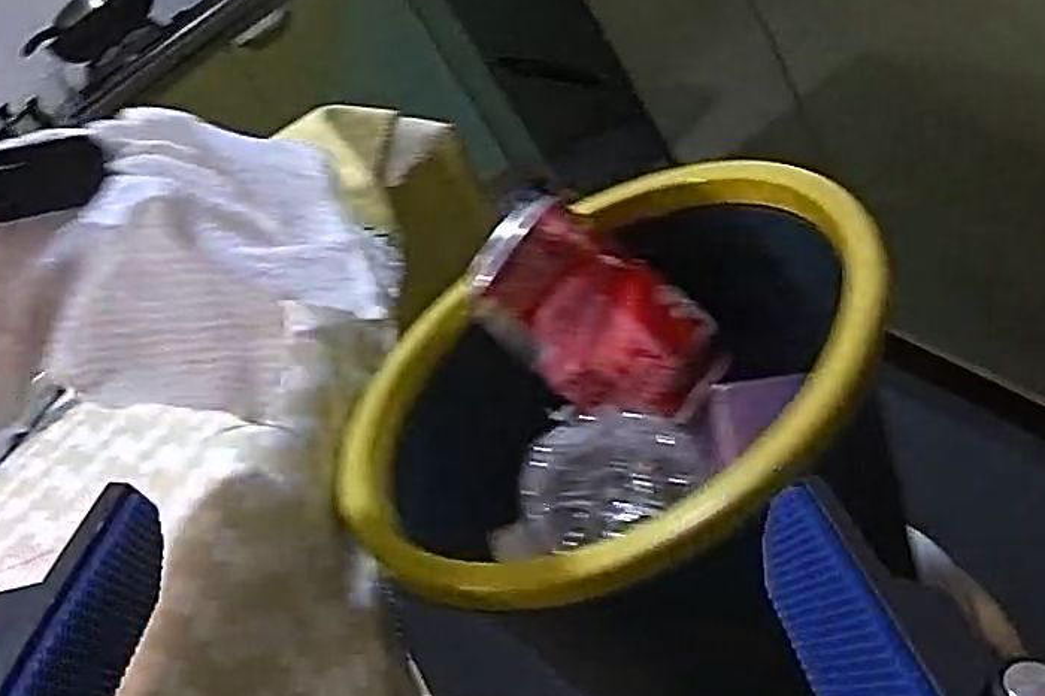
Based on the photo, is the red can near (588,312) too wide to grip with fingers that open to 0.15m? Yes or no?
No.
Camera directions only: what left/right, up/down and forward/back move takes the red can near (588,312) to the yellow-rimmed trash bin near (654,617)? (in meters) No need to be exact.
right 0.01, then down 0.10, then back 0.10
